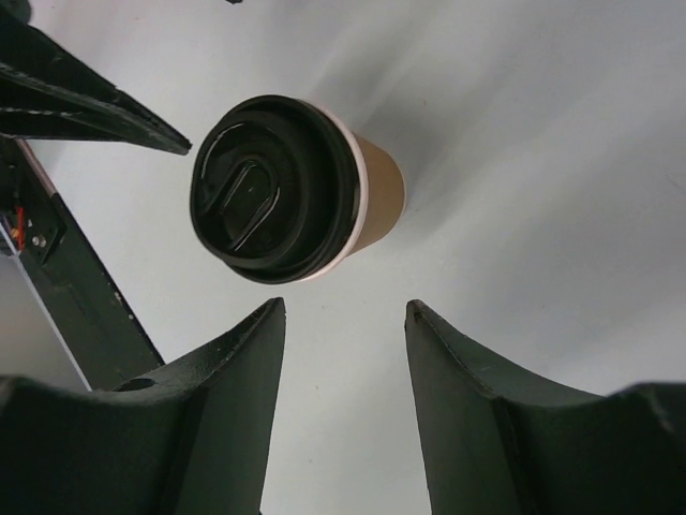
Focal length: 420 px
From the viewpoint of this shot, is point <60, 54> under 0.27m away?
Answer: Yes
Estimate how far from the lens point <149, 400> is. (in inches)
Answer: 2.4in
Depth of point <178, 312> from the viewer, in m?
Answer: 0.391m
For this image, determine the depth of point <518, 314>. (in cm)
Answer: 24.8cm
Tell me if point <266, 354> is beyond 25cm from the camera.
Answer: No
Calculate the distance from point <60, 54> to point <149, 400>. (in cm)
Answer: 15.1cm
